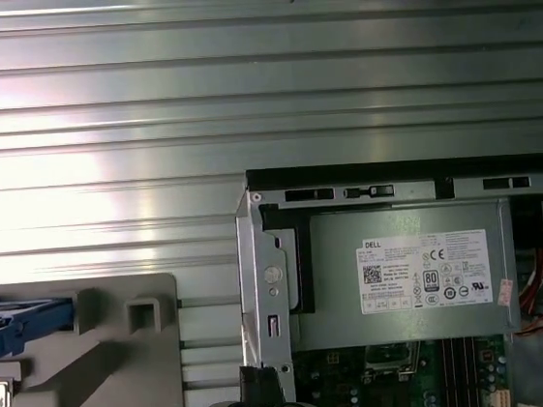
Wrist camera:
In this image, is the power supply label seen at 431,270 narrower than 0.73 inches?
No
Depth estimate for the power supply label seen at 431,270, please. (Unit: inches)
It's 8.6 inches away.
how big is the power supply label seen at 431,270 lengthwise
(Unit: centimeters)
It comes to about 7.8 centimeters.
